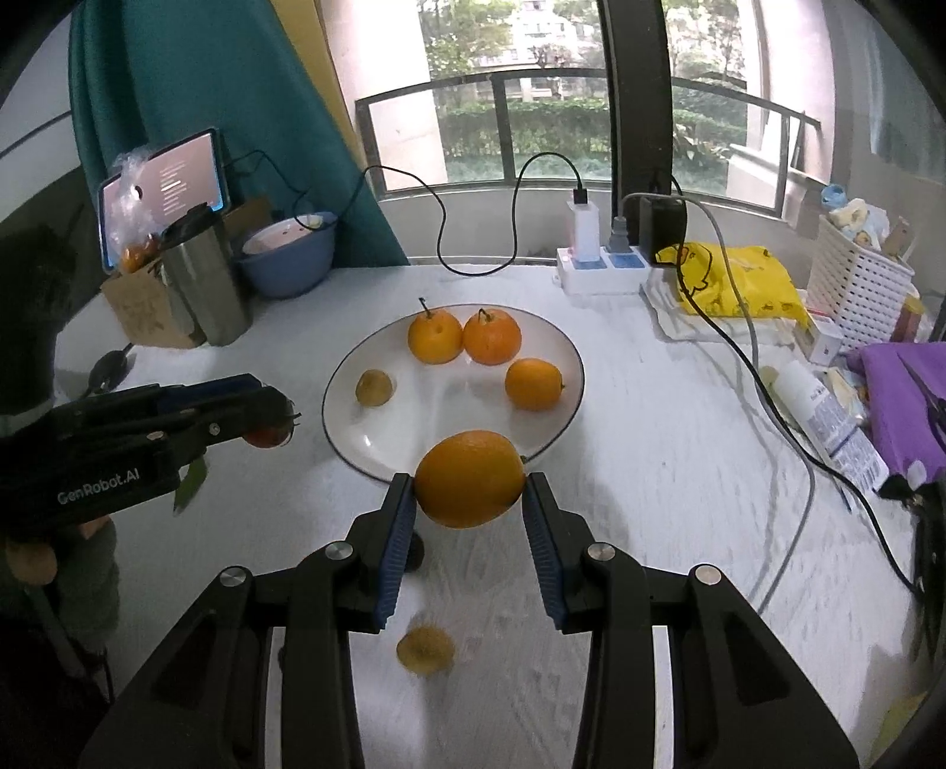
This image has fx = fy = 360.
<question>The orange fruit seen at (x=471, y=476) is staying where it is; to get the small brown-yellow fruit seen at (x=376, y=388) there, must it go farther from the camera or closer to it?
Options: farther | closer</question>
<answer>closer</answer>
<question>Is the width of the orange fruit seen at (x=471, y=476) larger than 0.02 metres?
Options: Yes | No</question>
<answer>Yes</answer>
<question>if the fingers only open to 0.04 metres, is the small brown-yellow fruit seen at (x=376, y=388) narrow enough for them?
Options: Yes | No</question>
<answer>Yes</answer>
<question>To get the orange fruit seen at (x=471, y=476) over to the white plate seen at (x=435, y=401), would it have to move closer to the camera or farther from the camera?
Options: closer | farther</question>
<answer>farther</answer>
